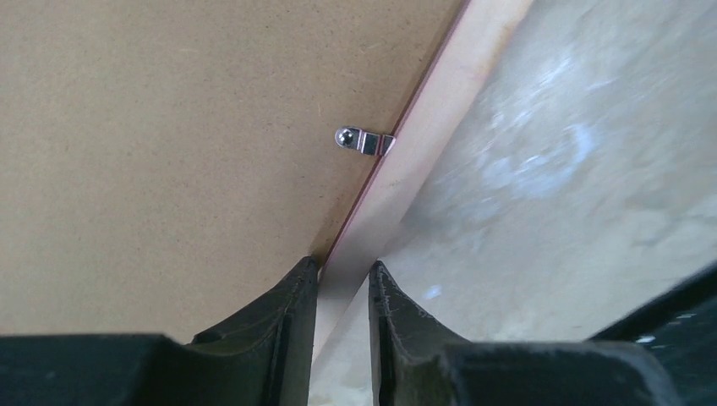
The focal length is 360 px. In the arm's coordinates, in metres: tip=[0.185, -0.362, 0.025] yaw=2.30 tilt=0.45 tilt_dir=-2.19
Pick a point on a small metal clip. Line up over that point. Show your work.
Small metal clip: pixel (363, 140)
Spot straight below the gripper: (346, 257)
Offset right in the image ≈ 0.007 m
Offset up in the image ≈ 0.050 m
Image right, in the arm's axes = (cos(yaw), sin(yaw)) = (cos(2.30), sin(2.30)) = (-0.666, 0.746)
Image up, in the arm's axes = (-sin(yaw), cos(yaw)) = (-0.746, -0.666)
Move = offset right · image right + offset up · image up = 0.007 · (-0.666, 0.746) + 0.050 · (-0.746, -0.666) = (-0.042, -0.028) m
New position = tip + move = (0.185, -0.362) + (-0.042, -0.028) = (0.143, -0.390) m
Distance to move = √((-0.042)² + (-0.028)²) = 0.050 m
Already lined up (within 0.02 m)? 0.050 ≥ 0.02, so no
